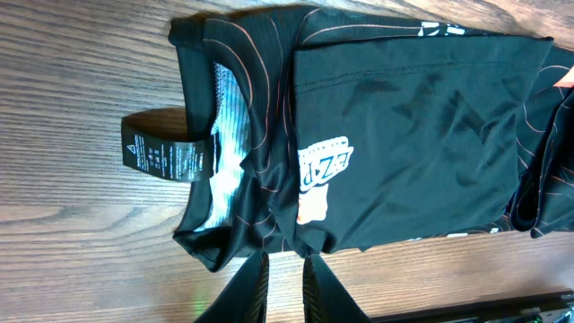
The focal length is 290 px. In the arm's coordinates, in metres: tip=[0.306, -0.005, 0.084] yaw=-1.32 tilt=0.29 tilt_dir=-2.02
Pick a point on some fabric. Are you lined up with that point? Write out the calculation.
Fabric: at (409, 144)
Where the gripper would land: (254, 141)
Offset right in the image ≈ 0.107 m
Offset up in the image ≈ -0.025 m
Image right, in the arm's axes = (cos(yaw), sin(yaw)) = (cos(-1.32), sin(-1.32)) = (0.248, -0.969)
Image up, in the arm's axes = (-sin(yaw), cos(yaw)) = (0.969, 0.248)
Move = offset right × image right + offset up × image up = 0.107 × (0.248, -0.969) + (-0.025) × (0.969, 0.248) = (0.002, -0.110) m
New position = tip + move = (0.306, -0.005) + (0.002, -0.110) = (0.308, -0.115) m
Length of the move = √(0.002² + (-0.110)²) = 0.110 m
Lined up (within 0.02 m)? 0.110 ≥ 0.02, so no
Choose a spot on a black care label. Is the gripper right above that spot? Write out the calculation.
Black care label: at (176, 161)
Where the gripper would land: (254, 141)
Offset right in the image ≈ -0.043 m
Offset up in the image ≈ -0.011 m
Image right, in the arm's axes = (cos(yaw), sin(yaw)) = (cos(-1.32), sin(-1.32)) = (0.248, -0.969)
Image up, in the arm's axes = (-sin(yaw), cos(yaw)) = (0.969, 0.248)
Move = offset right × image right + offset up × image up = -0.043 × (0.248, -0.969) + (-0.011) × (0.969, 0.248) = (-0.021, 0.039) m
New position = tip + move = (0.306, -0.005) + (-0.021, 0.039) = (0.285, 0.034) m
Length of the move = √((-0.021)² + 0.039²) = 0.044 m
Lined up (within 0.02 m)? 0.044 ≥ 0.02, so no
